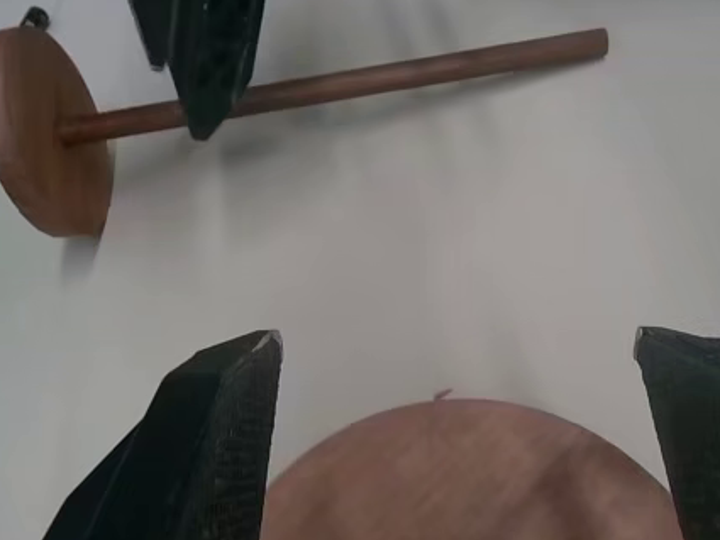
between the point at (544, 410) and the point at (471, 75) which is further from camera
The point at (471, 75) is deeper.

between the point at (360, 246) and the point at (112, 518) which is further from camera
The point at (360, 246) is deeper.

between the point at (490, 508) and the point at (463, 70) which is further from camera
The point at (463, 70) is deeper.

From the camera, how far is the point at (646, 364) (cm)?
Approximately 9.9 cm.

